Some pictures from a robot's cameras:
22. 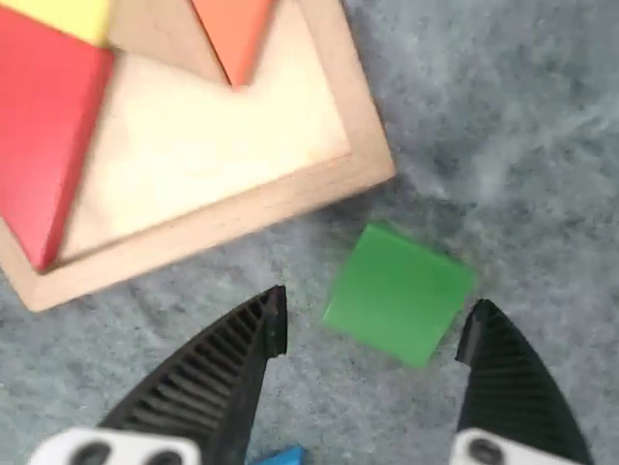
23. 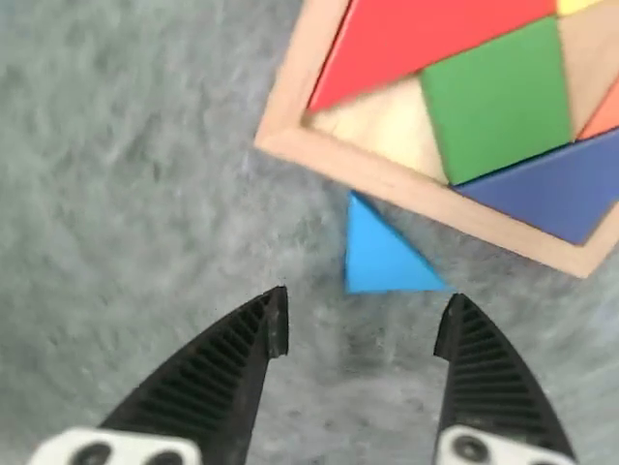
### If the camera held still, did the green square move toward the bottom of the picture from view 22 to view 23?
no

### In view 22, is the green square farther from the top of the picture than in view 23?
yes

